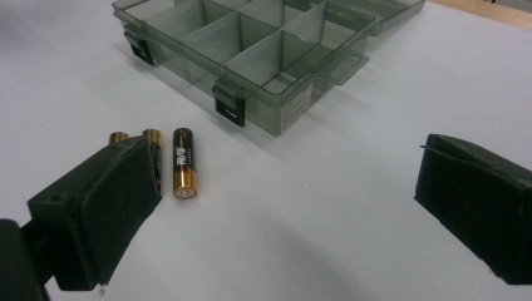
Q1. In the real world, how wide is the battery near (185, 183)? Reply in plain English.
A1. Looks like 12 millimeters.

